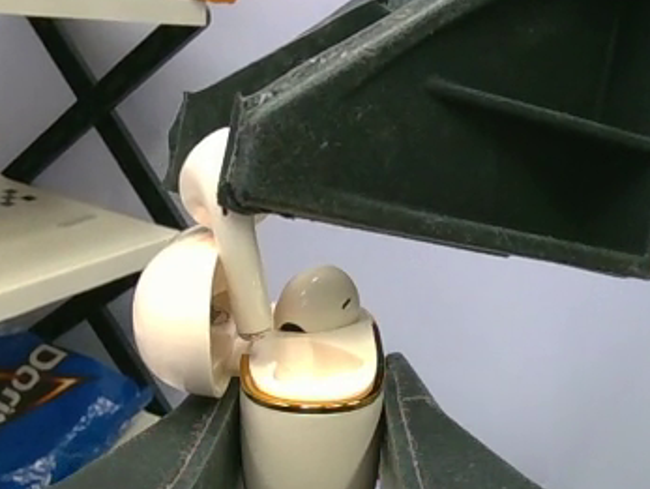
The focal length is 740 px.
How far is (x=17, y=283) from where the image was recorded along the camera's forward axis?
20.50 inches

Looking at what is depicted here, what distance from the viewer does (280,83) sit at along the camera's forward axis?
0.109 meters

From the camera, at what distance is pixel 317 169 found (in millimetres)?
108

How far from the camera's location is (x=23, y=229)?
0.635 meters

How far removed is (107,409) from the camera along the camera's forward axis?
2.161 ft

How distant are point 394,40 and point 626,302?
641mm

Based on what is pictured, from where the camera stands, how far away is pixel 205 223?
11.4 centimetres

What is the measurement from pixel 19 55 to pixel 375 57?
0.709 m

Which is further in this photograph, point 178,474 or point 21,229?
point 21,229

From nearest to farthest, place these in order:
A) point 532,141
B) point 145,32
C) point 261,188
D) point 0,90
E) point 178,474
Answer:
point 178,474 < point 261,188 < point 532,141 < point 145,32 < point 0,90

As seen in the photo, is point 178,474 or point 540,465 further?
point 540,465

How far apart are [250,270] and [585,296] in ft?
2.098

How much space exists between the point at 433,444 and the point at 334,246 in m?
0.638

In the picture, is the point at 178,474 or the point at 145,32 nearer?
the point at 178,474

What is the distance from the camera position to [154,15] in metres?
0.563

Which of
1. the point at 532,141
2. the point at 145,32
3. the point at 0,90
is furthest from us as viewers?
the point at 0,90

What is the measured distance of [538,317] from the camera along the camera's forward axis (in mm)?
707

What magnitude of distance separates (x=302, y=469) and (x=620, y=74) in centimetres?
9.8

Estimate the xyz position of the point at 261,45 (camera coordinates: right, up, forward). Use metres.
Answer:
(-0.059, 0.186, 0.700)

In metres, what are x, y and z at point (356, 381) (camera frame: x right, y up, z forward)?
(0.005, -0.021, 0.109)

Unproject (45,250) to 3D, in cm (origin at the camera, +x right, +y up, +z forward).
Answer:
(-22.4, -0.5, 59.6)

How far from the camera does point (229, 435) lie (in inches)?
3.94

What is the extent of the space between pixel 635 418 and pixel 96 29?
64.1 cm
